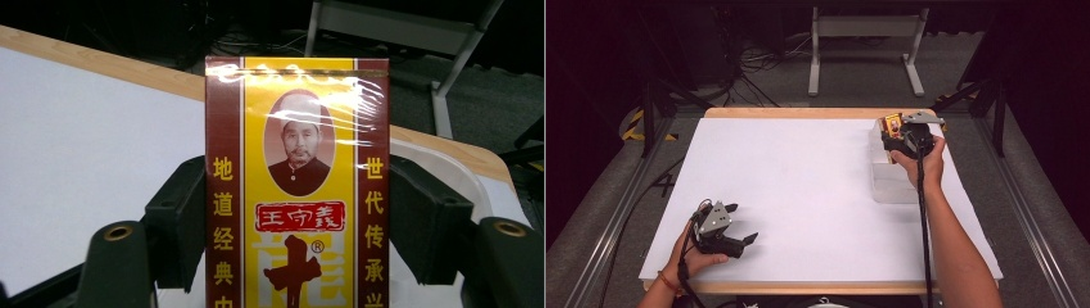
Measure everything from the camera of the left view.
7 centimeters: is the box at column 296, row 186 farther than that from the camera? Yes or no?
yes
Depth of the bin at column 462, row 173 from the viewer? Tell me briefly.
Depth: 16.3 centimeters.
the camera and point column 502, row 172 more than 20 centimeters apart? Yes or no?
yes
